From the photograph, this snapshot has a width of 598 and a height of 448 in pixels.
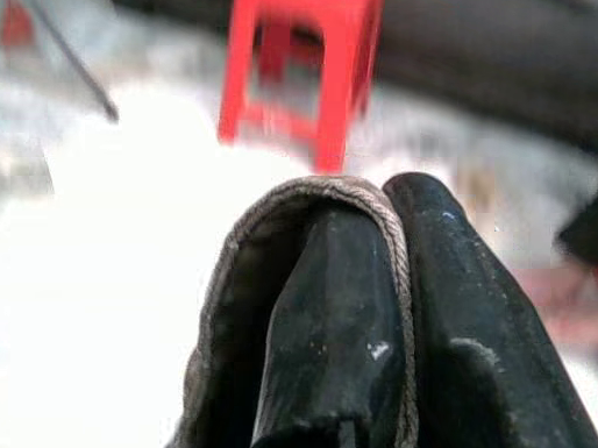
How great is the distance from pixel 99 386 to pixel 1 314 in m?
0.240

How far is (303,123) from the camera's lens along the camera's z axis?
3.631ft

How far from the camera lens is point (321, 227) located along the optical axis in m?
0.068

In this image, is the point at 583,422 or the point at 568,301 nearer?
the point at 583,422

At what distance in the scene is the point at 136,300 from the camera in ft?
3.022

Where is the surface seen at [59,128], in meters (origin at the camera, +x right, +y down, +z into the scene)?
(-0.608, -0.242, 1.195)

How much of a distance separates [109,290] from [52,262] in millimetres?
137

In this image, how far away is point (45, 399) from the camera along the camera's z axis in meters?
0.800

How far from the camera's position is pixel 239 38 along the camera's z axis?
101.2 centimetres

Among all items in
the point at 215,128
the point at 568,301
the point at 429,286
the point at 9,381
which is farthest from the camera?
the point at 215,128

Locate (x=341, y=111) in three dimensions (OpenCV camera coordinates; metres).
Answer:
(0.095, -0.252, 1.047)

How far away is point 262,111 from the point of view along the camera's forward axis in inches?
44.24

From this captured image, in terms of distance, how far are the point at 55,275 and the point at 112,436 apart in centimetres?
34.1

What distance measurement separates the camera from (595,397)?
2.961 feet

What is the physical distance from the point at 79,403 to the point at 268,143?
0.734 meters

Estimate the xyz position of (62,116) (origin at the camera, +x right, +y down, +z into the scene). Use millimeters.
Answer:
(-615, -278, 1221)

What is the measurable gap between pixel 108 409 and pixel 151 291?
0.225 metres

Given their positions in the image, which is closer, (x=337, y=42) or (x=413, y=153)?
(x=337, y=42)

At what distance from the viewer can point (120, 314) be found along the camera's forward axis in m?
0.900

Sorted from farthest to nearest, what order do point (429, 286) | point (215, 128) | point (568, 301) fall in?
point (215, 128), point (568, 301), point (429, 286)

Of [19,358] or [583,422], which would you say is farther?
[19,358]

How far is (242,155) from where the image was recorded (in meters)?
1.204
